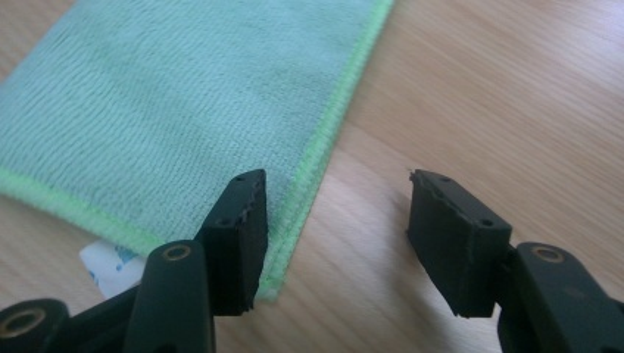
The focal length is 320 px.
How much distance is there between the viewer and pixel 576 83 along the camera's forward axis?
13.0 cm

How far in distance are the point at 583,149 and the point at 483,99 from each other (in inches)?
1.57

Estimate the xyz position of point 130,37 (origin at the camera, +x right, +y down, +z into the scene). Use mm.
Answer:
(-72, -55, 127)

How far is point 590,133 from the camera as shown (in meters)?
0.121

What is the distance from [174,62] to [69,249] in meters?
0.078

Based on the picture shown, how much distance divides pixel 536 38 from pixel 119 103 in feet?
0.565

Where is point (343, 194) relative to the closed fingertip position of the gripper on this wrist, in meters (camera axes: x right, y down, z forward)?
(0.003, 0.000, 0.003)

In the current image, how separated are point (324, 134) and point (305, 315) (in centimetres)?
6.5

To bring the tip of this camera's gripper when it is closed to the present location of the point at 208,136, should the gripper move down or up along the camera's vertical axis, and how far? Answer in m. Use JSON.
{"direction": "up", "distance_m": 0.020}

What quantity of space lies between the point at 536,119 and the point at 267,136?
10.5 cm

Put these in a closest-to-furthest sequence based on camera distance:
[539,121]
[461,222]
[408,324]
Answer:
[461,222]
[408,324]
[539,121]

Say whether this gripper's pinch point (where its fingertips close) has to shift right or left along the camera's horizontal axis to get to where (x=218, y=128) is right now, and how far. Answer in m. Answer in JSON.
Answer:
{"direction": "left", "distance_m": 0.041}

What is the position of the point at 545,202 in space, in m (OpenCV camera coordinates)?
(0.083, 0.009, 0.112)

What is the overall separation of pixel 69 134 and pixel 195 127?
1.62 inches

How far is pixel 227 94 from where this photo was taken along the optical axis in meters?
0.116

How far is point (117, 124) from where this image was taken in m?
0.110

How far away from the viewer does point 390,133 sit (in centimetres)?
12.4

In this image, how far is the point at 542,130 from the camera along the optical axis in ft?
0.403

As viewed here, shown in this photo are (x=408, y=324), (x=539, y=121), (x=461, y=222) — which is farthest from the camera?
(x=539, y=121)

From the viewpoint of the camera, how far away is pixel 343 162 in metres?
0.120

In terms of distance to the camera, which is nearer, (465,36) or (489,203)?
(489,203)

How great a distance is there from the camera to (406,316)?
0.101 m

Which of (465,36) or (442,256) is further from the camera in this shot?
(465,36)

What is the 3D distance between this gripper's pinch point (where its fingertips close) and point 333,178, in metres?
0.008

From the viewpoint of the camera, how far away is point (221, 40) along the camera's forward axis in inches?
5.04

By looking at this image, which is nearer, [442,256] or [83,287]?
[442,256]

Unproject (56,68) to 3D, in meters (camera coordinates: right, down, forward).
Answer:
(-0.097, -0.041, 0.120)
